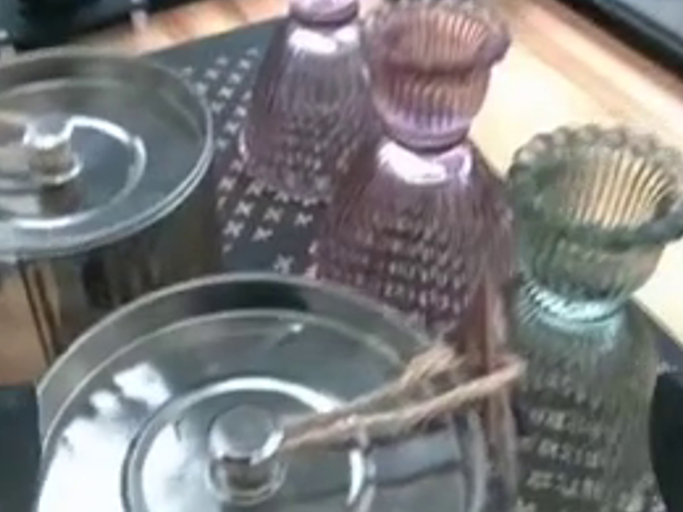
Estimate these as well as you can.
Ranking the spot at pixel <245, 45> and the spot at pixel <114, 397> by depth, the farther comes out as the spot at pixel <245, 45>.
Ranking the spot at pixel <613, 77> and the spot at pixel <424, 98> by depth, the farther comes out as the spot at pixel <613, 77>.
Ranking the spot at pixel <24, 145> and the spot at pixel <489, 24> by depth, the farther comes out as the spot at pixel <489, 24>.
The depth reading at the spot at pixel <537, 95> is 61.0 centimetres.
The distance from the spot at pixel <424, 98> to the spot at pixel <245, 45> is 18.7 centimetres.
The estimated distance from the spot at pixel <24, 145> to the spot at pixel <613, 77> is 52.0 centimetres.
